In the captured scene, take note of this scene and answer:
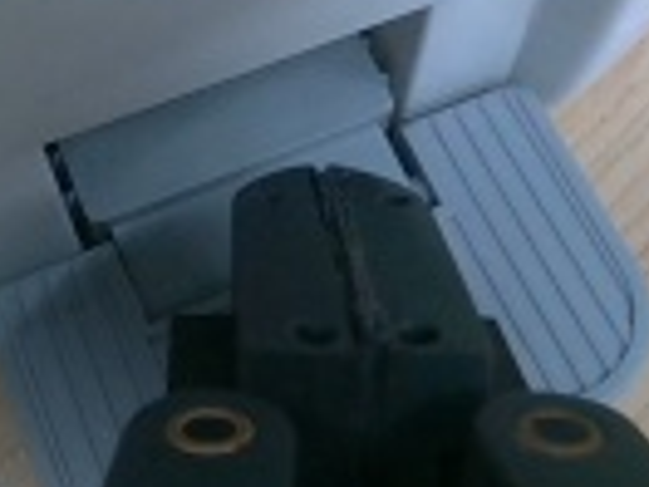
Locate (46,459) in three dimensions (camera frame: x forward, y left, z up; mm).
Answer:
(90, 24, -18)

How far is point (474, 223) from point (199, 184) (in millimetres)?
26

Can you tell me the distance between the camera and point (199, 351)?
85mm

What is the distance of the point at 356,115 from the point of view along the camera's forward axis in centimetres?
10.2

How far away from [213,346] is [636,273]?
4.2 cm

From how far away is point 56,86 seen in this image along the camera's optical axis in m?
0.085

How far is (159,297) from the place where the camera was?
0.315 feet

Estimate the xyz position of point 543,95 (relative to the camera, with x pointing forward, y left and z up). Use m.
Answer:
(0.111, -0.022, 0.015)

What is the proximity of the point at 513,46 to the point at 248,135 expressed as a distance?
2.7cm

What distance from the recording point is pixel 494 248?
0.101 meters

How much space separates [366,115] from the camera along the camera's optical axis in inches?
4.01

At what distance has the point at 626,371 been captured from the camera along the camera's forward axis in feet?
0.323

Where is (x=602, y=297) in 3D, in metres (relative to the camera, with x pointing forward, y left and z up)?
(0.101, -0.025, -0.005)

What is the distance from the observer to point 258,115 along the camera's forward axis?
99 mm

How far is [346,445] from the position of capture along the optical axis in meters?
0.075
